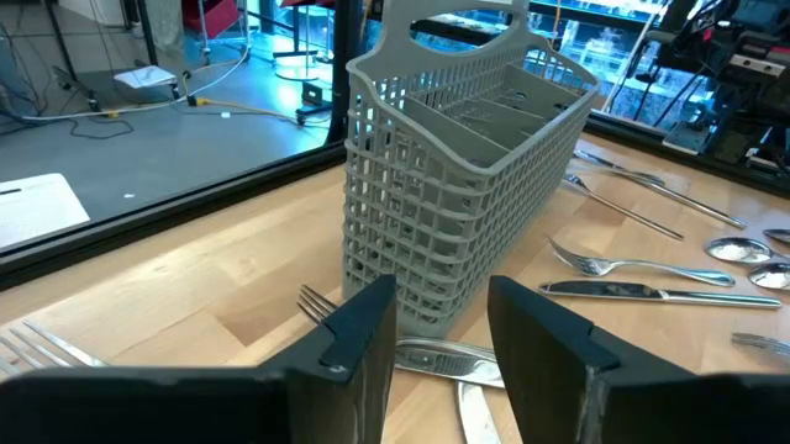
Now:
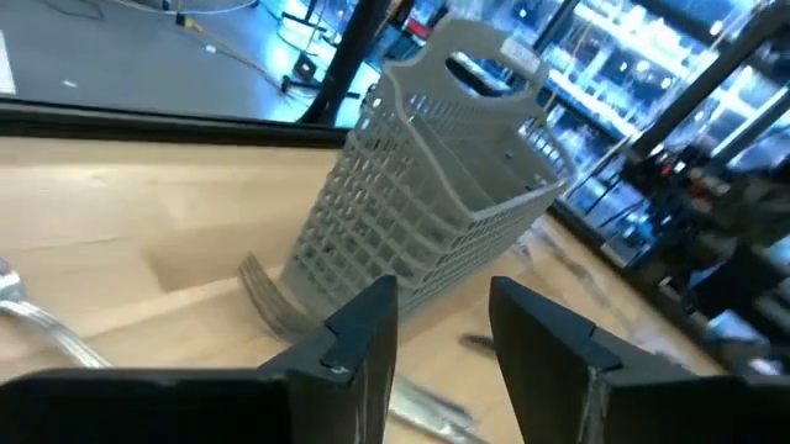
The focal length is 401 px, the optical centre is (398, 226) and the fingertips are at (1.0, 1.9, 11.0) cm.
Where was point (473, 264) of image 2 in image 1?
[522, 215]
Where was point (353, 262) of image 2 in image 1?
[397, 258]
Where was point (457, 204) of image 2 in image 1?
[466, 166]
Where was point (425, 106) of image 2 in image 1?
[411, 84]
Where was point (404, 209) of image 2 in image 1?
[421, 191]
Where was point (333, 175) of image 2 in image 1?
[349, 186]
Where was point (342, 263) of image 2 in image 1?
[390, 263]
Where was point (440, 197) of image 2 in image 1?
[448, 167]
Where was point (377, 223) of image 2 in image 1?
[403, 215]
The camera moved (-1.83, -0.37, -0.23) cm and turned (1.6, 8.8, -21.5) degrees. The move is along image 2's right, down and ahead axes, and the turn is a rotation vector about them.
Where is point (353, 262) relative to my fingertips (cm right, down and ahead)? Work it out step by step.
In image 1: (397, 258)
Lens distortion: small
Without the rotation = (397, 258) rotated by (-1.6, -8.8, 21.5) degrees = (322, 255)
Disparity in x = 322 − 353 = -31 px
Pixels from centre = 322 − 398 = -76 px
Depth = (focal length × move right − pixels from centre × move ahead) / disparity = (401 × (-1.83) − (-76) × (-0.23)) / (-31) = (-733.83 − 17.48) / (-31) = -751.31 / (-31) = 24.2 cm
Right of the camera = (x − centre x) × depth / focal length = (353 − 398) × 24.2 / 401 = -2.7 cm
Down from the camera = (y − centre y) × depth / focal length = (262 − 226) × 24.2 / 401 = 2.2 cm
From the fingertips = (right, down, depth) − fingertips = (-2.7, 2.2, 24.2) − (1.0, 1.9, 11.0) = (-3.7, 0.3, 13.2) cm
Between the fingers? no
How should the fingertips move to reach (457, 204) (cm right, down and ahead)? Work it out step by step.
In image 1: (466, 166)
Lens distortion: small
Without the rotation = (466, 166) rotated by (-1.6, -8.8, 21.5) degrees = (420, 195)
Disparity in x = 420 − 457 = -37 px
Pixels from centre = 420 − 398 = 22 px
Depth = (focal length × move right − pixels from centre × move ahead) / disparity = (401 × (-1.83) − 22 × (-0.23)) / (-37) = (-733.83 − (-5.06)) / (-37) = -728.77 / (-37) = 19.7 cm
Right of the camera = (x − centre x) × depth / focal length = (457 − 398) × 19.7 / 401 = 2.9 cm
Down from the camera = (y − centre y) × depth / focal length = (204 − 226) × 19.7 / 401 = -1.1 cm
From the fingertips = (right, down, depth) − fingertips = (2.9, -1.1, 19.7) − (1.0, 1.9, 11.0) = (1.9, -3.0, 8.7) cm
Between the fingers? no
